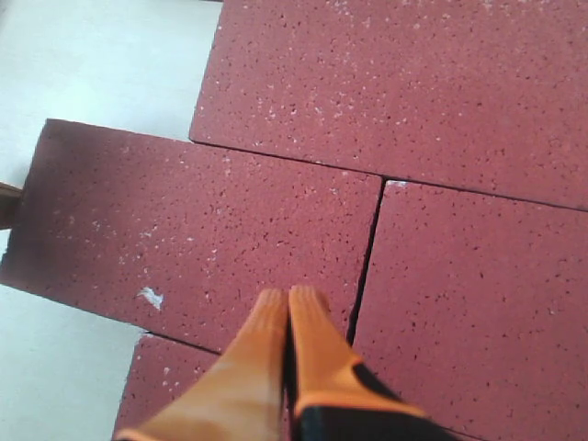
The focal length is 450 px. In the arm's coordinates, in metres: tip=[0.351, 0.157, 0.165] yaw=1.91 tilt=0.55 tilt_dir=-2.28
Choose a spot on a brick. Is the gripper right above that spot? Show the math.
Brick: at (472, 323)
Where the gripper would land: (359, 286)
Gap right in the image ≈ 0.057 m
Gap up in the image ≈ -0.016 m
Image right, in the arm's axes = (cos(yaw), sin(yaw)) = (cos(1.91), sin(1.91)) = (-0.333, 0.943)
Image up, in the arm's axes = (-sin(yaw), cos(yaw)) = (-0.943, -0.333)
Move = gap right × image right + gap up × image up = 0.057 × (-0.333, 0.943) + (-0.016) × (-0.943, -0.333) = (-0.004, 0.059) m
Target = tip + move = (0.351, 0.157) + (-0.004, 0.059) = (0.347, 0.216) m
Distance to move = √((-0.004)² + 0.059²) = 0.059 m
Lined up (within 0.02 m)? 0.059 ≥ 0.02, so no
